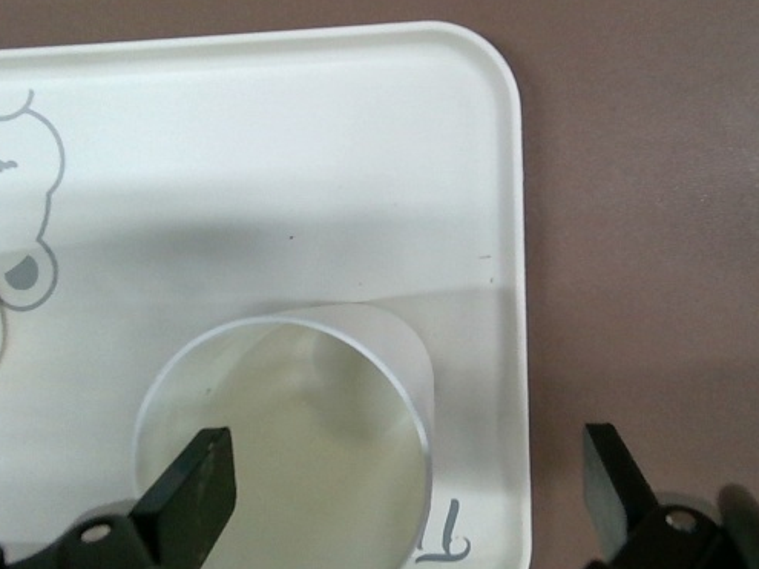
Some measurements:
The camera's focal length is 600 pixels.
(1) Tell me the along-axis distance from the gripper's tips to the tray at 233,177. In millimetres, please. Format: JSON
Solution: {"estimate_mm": 74}
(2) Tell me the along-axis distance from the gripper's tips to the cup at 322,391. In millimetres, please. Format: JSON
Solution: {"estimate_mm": 58}
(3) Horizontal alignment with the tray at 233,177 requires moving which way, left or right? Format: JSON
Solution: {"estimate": "left"}
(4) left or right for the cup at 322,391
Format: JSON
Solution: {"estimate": "left"}
